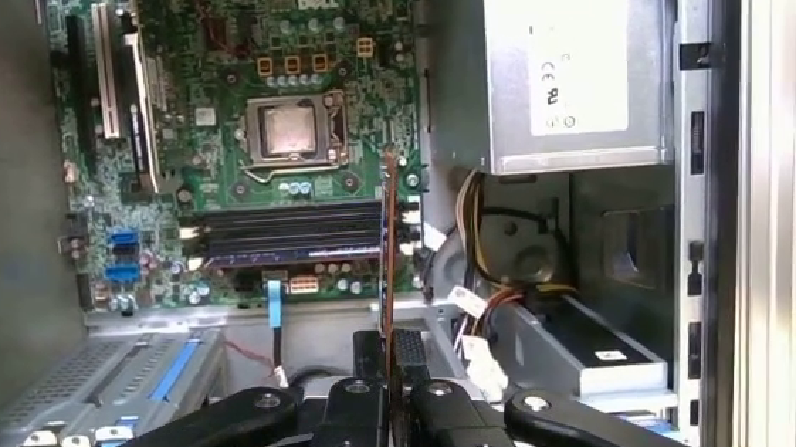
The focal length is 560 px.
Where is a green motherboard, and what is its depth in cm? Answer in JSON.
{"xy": [274, 104], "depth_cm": 37.4}
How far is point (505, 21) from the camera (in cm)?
23.7
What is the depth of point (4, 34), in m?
0.329
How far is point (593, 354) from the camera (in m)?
0.272
